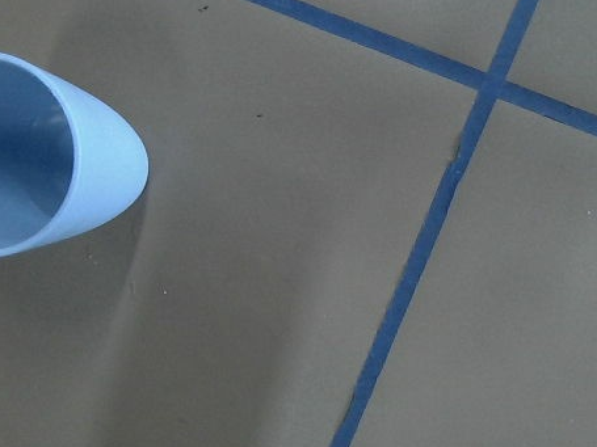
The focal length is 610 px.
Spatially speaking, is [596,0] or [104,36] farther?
[104,36]

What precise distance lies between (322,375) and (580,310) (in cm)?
14.2

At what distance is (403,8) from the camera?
317 mm

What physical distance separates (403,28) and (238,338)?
0.190 meters

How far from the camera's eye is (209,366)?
1.112 feet

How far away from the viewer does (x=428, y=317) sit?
0.323 meters

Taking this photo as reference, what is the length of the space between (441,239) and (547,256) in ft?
0.184

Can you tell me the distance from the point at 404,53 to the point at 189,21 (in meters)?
0.117

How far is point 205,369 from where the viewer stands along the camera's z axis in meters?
0.339

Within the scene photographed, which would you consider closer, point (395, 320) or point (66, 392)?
point (395, 320)

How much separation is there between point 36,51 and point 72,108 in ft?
0.422

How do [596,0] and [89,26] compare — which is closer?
[596,0]

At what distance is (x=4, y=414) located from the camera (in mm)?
355

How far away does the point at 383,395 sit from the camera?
328 millimetres

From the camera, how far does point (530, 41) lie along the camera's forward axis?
31.0 centimetres

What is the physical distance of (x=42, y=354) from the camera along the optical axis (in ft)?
1.149

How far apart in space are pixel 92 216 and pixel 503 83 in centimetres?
21.3

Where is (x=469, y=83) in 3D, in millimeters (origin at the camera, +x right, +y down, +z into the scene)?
(89, -74, 315)

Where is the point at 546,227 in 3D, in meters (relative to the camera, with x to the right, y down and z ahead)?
(0.130, 0.002, 0.313)

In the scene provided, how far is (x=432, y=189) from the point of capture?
0.320m

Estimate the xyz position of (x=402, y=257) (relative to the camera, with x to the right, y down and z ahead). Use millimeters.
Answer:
(56, 18, 323)
